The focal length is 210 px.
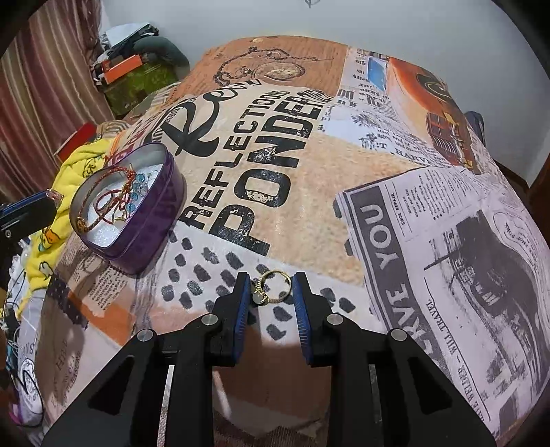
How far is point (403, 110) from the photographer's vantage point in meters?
0.31

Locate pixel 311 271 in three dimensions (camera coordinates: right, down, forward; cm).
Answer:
(2.6, 2.6, 12.3)

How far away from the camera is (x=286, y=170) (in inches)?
5.88

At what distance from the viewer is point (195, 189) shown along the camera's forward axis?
16.0cm

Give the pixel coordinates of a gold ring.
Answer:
(273,285)

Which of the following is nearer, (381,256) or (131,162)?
(381,256)

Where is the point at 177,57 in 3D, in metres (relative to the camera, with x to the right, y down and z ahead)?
(-0.682, -1.272, 1.097)

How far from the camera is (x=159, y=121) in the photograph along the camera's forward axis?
216 millimetres

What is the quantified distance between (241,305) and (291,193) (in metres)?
0.08

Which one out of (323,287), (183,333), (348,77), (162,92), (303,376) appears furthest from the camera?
(162,92)

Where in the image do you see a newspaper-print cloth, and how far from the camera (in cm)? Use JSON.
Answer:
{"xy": [412, 240], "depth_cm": 12.0}

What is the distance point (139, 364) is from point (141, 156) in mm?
160

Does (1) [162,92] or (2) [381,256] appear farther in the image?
(1) [162,92]

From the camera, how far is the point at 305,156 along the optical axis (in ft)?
0.49

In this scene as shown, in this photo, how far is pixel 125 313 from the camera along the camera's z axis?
0.352ft

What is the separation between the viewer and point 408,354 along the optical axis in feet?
0.17

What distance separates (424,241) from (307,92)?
25.8 cm

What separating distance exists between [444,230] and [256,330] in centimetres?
14.8

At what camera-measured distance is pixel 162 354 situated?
0.06 meters
